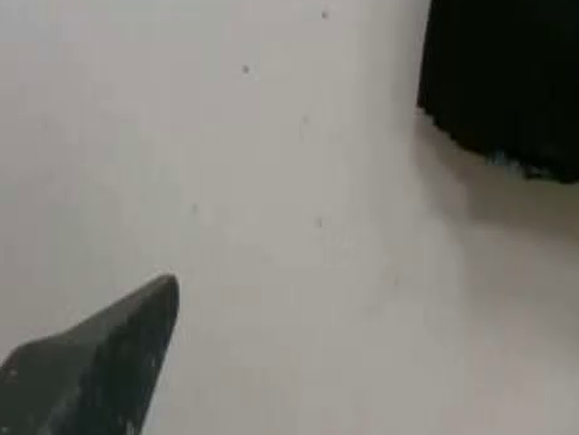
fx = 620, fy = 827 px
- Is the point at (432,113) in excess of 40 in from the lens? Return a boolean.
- false
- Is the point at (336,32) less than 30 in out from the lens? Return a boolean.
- true
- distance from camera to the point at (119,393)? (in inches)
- 3.9 in
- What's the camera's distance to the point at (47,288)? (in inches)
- 23.6 in
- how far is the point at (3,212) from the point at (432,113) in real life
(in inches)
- 14.8 in
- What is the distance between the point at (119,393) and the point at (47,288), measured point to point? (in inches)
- 21.1 in
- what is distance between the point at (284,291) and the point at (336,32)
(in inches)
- 7.2 in
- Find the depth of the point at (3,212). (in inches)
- 22.9 in
